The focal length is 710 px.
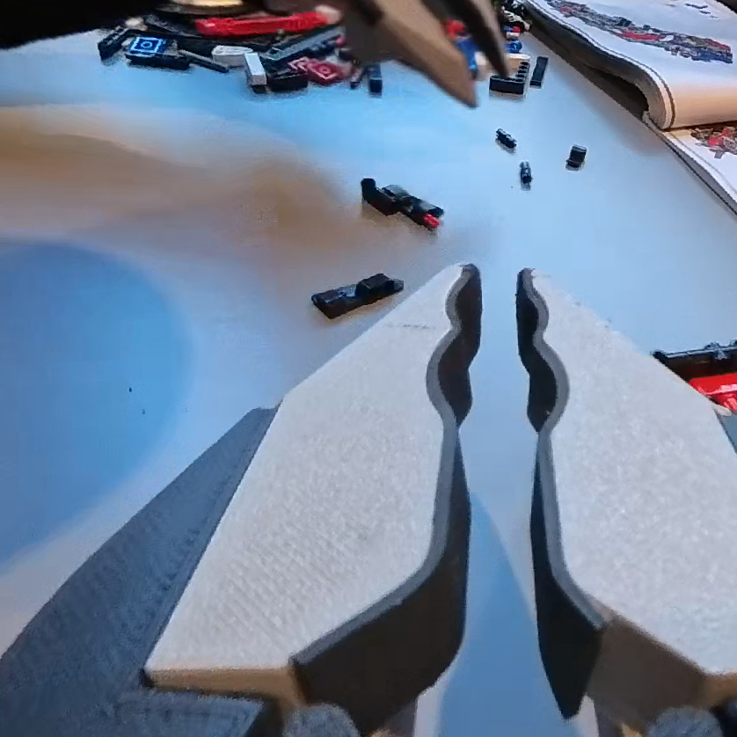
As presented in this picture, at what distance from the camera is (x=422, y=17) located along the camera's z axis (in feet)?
1.081

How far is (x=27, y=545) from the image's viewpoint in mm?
226

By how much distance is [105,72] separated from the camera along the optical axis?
473 mm

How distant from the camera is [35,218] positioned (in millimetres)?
350

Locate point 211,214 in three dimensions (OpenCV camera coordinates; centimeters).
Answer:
(-6.9, -7.5, 35.3)

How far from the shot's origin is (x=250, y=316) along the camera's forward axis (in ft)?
0.974

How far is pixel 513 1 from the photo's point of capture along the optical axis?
58.6cm

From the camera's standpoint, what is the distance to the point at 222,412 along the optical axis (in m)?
0.259

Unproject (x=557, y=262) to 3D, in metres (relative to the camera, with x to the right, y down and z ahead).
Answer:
(0.091, -0.051, 0.319)

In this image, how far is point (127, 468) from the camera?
0.244 meters

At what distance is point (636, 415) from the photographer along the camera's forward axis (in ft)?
0.296

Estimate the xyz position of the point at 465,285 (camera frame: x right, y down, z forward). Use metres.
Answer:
(0.019, -0.015, 0.125)
